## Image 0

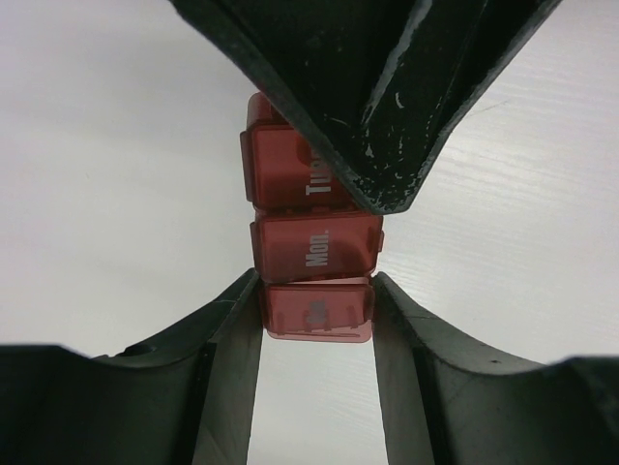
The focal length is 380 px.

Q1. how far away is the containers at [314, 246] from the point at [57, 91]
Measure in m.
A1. 0.250 metres

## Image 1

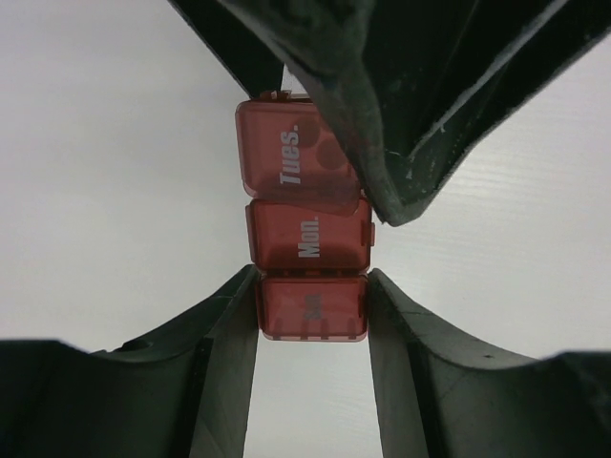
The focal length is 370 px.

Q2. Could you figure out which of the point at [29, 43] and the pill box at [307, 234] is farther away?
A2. The point at [29, 43]

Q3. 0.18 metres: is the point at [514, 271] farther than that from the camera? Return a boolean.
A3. True

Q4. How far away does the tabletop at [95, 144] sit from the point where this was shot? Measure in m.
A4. 0.277 metres

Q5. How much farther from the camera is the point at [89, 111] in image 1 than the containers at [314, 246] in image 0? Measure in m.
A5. 0.151 metres

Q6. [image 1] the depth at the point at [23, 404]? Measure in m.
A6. 0.033 metres

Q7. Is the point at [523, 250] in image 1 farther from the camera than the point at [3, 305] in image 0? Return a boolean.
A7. False

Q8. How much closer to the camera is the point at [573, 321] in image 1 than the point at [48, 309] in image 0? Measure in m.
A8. 0.069 metres

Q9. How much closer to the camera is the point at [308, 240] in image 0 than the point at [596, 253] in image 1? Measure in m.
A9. 0.132 metres

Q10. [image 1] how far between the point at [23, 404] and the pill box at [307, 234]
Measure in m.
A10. 0.089 metres

